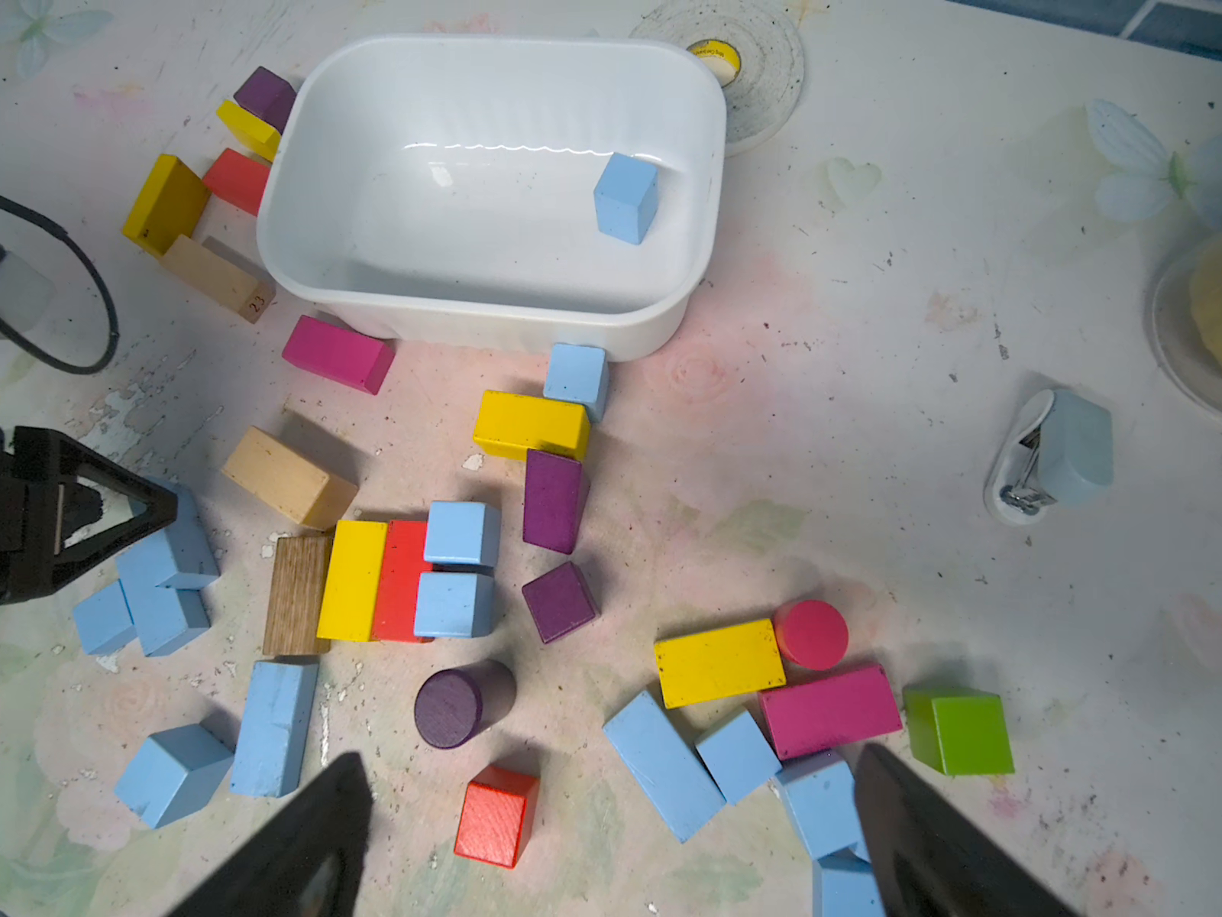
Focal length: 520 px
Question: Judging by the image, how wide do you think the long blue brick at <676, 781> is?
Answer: 2.9cm.

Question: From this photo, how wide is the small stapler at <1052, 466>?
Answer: 5.3cm.

